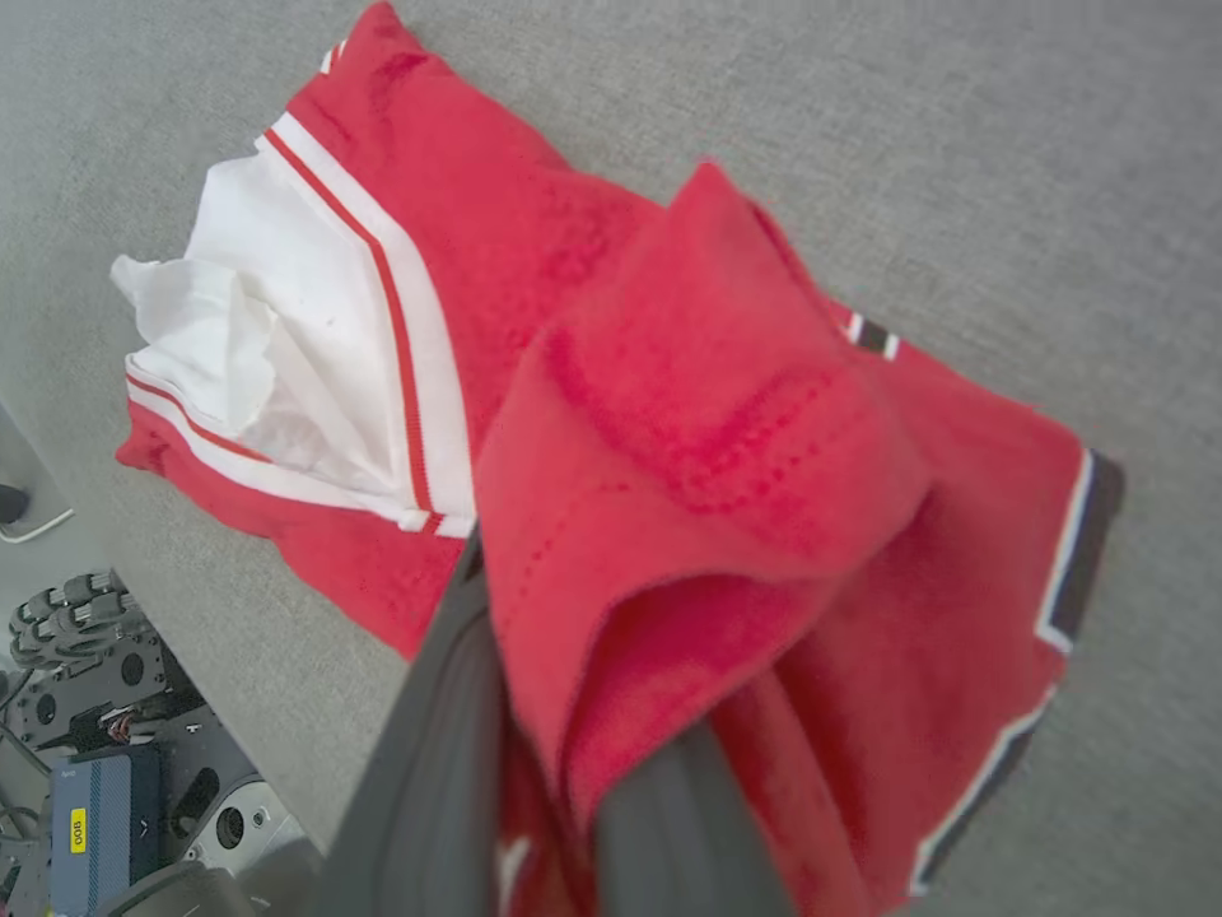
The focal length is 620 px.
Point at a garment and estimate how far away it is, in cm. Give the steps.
Position in the image: (456, 333)
Edges: (196, 224), (974, 809)
Span in the image = √((974 − 196)² + (809 − 224)²) = 973 px
True span ≈ 26.9 cm
Distance = focal length × true span ÷ span in the image = 620 × 26.9 ÷ 973 = 17.1 cm
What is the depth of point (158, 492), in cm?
24.3
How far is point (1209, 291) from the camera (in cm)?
12.9
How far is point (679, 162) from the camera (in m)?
0.18
